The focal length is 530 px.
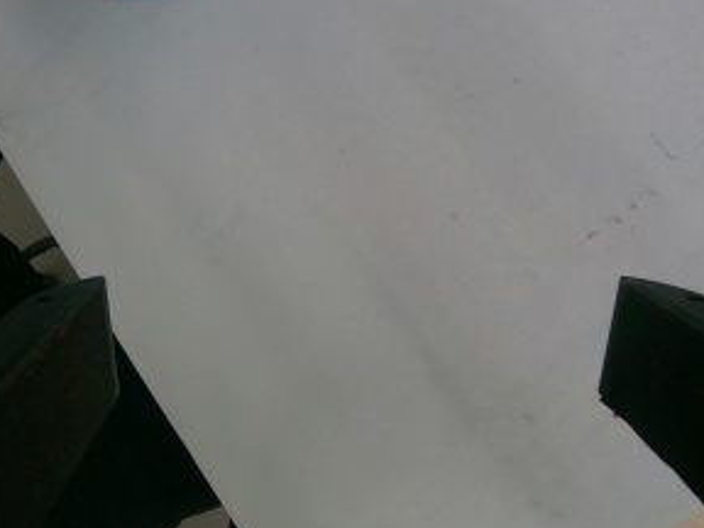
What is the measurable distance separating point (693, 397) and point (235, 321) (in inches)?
7.74

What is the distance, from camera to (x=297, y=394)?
0.24 m

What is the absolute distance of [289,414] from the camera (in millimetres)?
241

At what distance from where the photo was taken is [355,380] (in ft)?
0.78

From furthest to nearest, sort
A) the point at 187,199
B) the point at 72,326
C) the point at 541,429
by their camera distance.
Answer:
the point at 187,199 → the point at 541,429 → the point at 72,326

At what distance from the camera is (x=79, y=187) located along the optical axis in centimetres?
25.7

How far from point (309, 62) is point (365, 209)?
75 millimetres

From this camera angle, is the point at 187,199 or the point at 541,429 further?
the point at 187,199

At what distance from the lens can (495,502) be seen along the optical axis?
0.23 metres

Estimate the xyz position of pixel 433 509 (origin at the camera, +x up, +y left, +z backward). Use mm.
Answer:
(-106, -35, -233)

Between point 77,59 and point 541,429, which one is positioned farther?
point 77,59

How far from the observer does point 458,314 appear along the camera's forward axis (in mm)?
236

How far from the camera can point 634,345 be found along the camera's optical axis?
9.0cm

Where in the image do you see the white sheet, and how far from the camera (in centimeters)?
(402,218), 24.1 centimeters

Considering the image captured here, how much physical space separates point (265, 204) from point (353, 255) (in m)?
0.05

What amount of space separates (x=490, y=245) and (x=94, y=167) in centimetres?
19.4

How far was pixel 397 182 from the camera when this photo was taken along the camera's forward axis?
0.793 feet

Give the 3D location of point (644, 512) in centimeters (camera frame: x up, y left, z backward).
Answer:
(-10.1, -11.8, -22.4)
